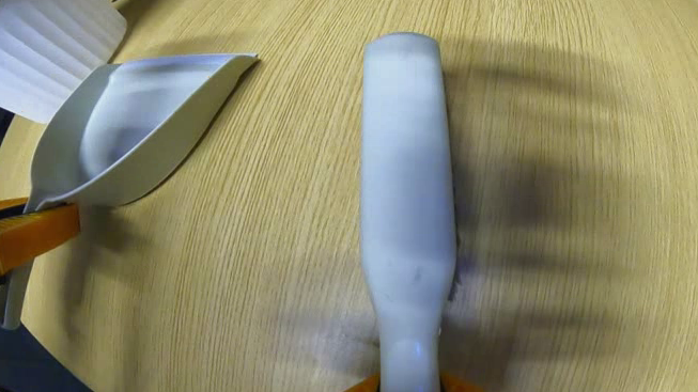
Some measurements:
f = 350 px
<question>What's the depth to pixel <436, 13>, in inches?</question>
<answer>7.5 in.</answer>
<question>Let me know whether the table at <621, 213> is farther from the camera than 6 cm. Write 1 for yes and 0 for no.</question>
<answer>1</answer>
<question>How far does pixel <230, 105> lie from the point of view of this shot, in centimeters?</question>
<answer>20.3 cm.</answer>
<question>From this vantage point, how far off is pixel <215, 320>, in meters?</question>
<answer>0.166 m.</answer>
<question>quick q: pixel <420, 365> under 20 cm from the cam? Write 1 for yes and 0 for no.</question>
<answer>1</answer>
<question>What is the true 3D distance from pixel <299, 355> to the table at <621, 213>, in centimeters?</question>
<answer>18.6 cm.</answer>
